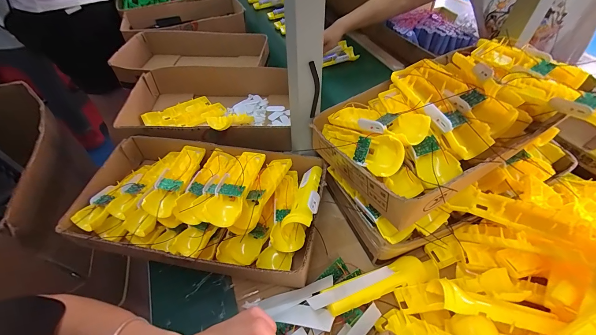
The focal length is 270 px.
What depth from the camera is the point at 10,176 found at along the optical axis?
0.640m

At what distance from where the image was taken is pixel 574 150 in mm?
544

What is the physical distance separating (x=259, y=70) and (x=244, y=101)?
0.087 m

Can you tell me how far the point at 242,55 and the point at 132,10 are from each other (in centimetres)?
44.0

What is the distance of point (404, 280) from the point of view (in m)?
0.404

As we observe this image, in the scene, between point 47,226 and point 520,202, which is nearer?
point 520,202

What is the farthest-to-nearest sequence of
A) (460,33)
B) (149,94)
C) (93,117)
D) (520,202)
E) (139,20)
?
(93,117)
(139,20)
(460,33)
(149,94)
(520,202)

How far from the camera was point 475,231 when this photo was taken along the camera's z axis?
427 millimetres

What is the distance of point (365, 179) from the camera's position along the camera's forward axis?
14.11 inches

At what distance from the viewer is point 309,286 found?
0.408 metres

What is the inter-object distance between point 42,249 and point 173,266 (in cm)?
31.1

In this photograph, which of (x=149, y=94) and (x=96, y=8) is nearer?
(x=149, y=94)

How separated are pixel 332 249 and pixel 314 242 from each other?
37 mm

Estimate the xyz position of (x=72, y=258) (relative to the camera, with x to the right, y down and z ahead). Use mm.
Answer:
(-473, 192, 574)

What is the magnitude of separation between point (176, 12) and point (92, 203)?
846 millimetres

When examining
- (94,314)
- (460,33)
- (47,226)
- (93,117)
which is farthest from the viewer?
(93,117)

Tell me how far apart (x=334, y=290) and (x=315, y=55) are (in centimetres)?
32.2

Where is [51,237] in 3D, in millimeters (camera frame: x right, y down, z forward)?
(-494, 141, 550)

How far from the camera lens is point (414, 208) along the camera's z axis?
326 millimetres

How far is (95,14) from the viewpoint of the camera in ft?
2.850

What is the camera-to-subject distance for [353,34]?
0.920m

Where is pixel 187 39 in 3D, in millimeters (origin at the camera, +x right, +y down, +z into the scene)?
(-341, -396, 847)

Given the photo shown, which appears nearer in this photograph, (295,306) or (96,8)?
(295,306)
